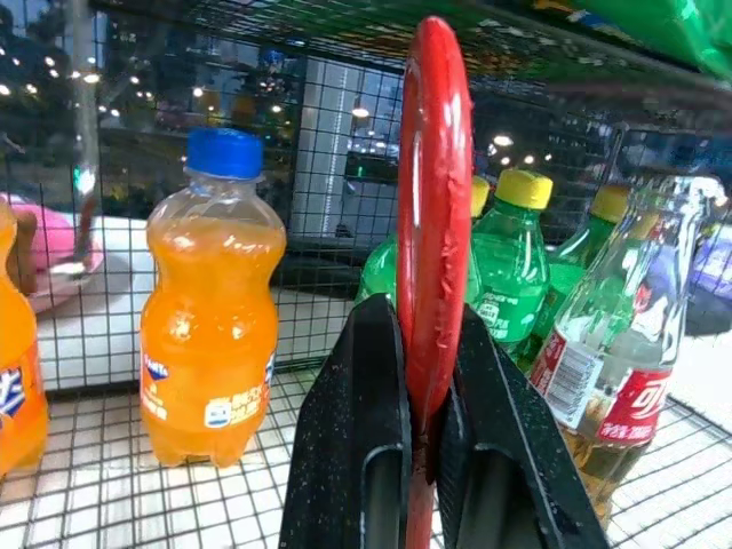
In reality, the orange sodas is 62 millimetres wide.
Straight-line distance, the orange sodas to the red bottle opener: 171 millimetres.
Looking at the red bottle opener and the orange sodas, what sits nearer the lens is the red bottle opener.
